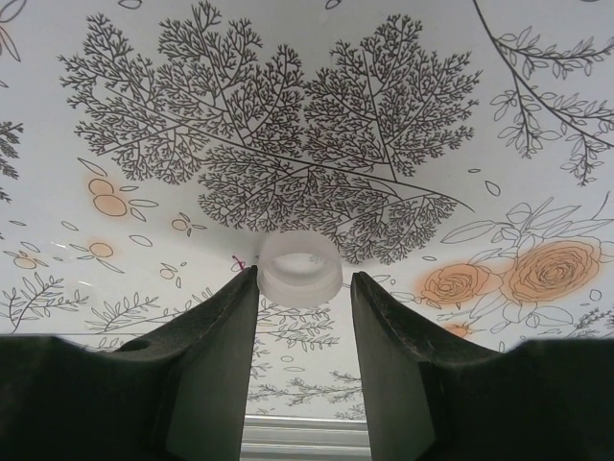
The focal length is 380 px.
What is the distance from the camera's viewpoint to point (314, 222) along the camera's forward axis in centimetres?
14.1

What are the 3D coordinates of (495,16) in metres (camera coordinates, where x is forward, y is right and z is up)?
(0.097, 0.048, 0.055)

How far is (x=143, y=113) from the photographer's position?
0.368 ft

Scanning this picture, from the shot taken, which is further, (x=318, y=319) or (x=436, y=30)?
(x=318, y=319)

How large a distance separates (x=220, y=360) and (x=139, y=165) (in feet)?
0.240

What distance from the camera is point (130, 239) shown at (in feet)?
0.474

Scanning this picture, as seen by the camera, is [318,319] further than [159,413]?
Yes

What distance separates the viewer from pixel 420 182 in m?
0.130

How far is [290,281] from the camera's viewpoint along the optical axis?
0.147 metres

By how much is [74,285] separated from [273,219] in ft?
0.311

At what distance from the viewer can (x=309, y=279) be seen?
0.147 m

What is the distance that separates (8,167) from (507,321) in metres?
0.215

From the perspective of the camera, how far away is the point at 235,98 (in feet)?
0.360

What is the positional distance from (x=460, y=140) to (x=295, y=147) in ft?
0.173

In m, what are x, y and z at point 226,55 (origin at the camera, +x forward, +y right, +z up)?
(0.102, -0.022, 0.047)

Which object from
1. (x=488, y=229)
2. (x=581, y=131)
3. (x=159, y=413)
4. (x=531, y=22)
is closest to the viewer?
(x=159, y=413)

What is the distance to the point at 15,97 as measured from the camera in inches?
4.26

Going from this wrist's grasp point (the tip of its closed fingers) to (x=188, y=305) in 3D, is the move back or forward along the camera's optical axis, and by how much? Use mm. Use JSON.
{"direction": "forward", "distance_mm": 22}

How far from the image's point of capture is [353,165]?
0.125 metres

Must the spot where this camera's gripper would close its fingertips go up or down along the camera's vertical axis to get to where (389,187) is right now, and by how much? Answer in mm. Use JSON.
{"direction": "up", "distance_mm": 33}

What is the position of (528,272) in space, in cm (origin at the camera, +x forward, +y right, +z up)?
(16.1, 9.4, -1.9)

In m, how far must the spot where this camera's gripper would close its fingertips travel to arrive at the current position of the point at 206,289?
0.046

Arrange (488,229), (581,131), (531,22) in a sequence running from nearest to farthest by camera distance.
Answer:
(531,22)
(581,131)
(488,229)

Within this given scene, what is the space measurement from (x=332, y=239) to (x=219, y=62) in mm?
74

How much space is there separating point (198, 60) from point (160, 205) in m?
0.054

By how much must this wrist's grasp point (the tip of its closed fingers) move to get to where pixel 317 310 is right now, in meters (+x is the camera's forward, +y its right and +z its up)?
(0.026, 0.006, -0.019)

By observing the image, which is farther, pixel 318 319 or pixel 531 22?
pixel 318 319
